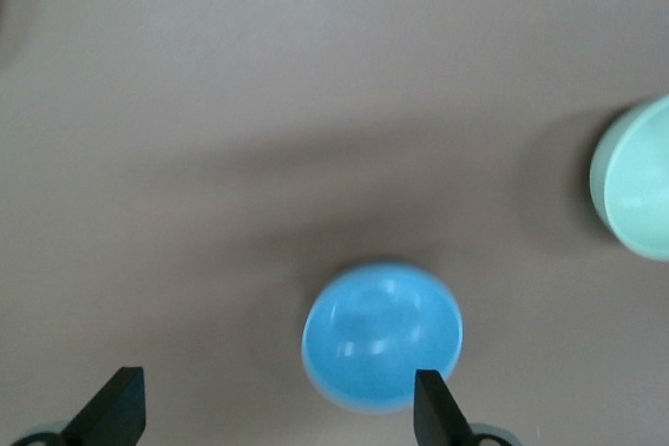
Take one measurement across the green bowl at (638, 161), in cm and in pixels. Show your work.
True size ≈ 11.7 cm
Edge pixels: (637, 106), (637, 253)
Size in the image = 253 − 106 = 147 px
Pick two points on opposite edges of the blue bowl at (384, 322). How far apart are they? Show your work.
True size ≈ 13.5 cm
Edge pixels: (303, 338), (461, 338)
Size in the image = 461 − 303 = 158 px
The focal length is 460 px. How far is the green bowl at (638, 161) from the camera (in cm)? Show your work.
Depth = focal length × true size ÷ size in the image = 460 × 11.7 ÷ 147 = 36.6 cm
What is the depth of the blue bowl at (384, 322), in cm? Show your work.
Depth = focal length × true size ÷ size in the image = 460 × 13.5 ÷ 158 = 39.3 cm
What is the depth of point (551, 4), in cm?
35.8
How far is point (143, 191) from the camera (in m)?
0.384
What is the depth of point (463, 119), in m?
0.381
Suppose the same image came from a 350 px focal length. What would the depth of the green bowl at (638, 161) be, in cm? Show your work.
Depth = focal length × true size ÷ size in the image = 350 × 11.7 ÷ 147 = 27.9 cm
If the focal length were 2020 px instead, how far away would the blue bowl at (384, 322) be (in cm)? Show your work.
Depth = focal length × true size ÷ size in the image = 2020 × 13.5 ÷ 158 = 172.6 cm
